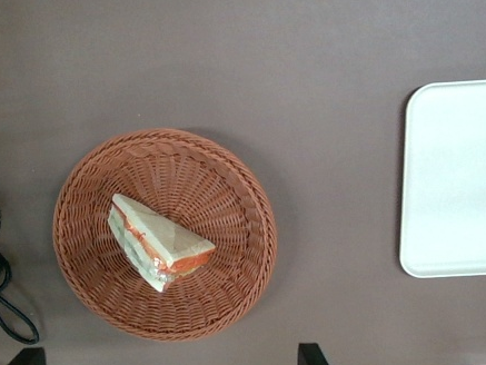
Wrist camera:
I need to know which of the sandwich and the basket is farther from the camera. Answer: The basket
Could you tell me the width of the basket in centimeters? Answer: About 29.0 cm
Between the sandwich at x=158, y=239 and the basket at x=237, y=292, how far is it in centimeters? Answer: About 15.1 cm
